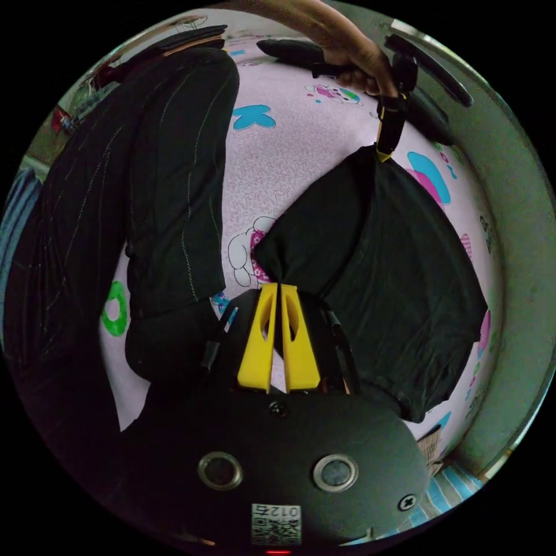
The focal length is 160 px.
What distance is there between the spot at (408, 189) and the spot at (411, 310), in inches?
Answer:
about 8.1 in
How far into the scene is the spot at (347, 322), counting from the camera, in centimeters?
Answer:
about 19.4 cm
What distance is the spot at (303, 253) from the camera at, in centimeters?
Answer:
about 18.5 cm
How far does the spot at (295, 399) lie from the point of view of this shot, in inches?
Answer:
about 1.8 in
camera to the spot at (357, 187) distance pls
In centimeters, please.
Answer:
about 19.6 cm
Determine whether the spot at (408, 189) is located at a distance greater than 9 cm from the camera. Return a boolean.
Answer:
true
